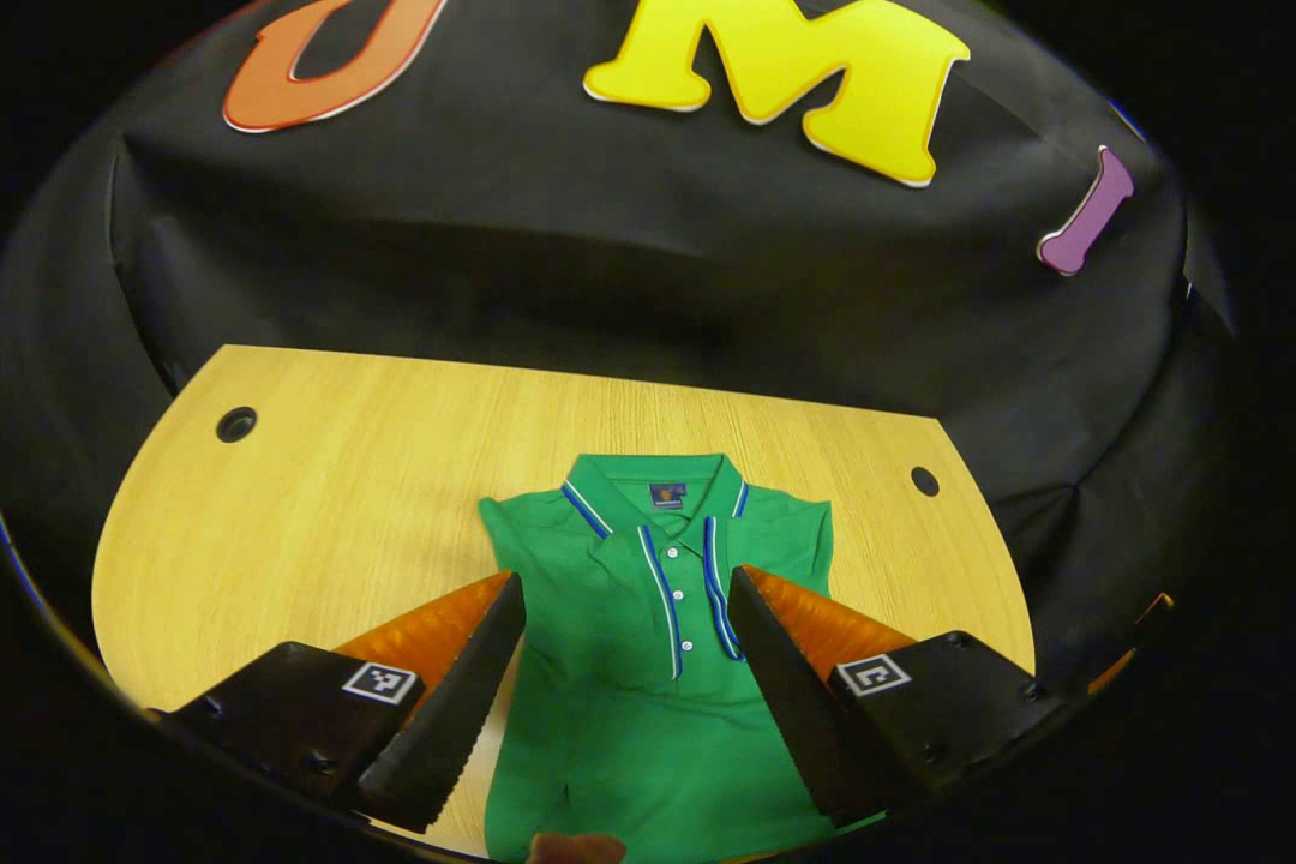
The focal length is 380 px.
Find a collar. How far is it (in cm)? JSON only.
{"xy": [615, 517], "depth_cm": 28.8}
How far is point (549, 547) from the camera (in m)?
0.27
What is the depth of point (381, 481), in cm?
26.5
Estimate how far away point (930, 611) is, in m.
0.26
